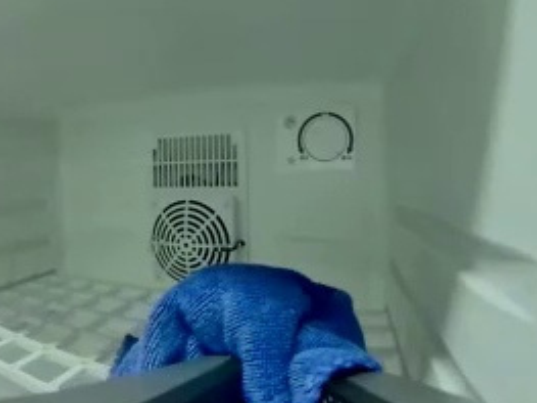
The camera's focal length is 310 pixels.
How wide do my fingers need to spread to hold the vent grille at (203, 160)?
(A) 10.2 cm
(B) 4.8 cm
(C) 2.2 cm
(B) 4.8 cm
Can you estimate how far the blue terry cloth at (295, 334) is from the vent grille at (203, 160)?
(A) 30.5 cm
(B) 21.1 cm
(B) 21.1 cm
Is it the blue terry cloth or the round fan grille at (190, 236) that's farther from the camera?
(A) the blue terry cloth
(B) the round fan grille
(B) the round fan grille
Give the depth of the vent grille at (203, 160) relative to the camera.
(A) 27.8 cm
(B) 19.7 cm
(C) 9.8 cm
(D) 13.9 cm
(A) 27.8 cm
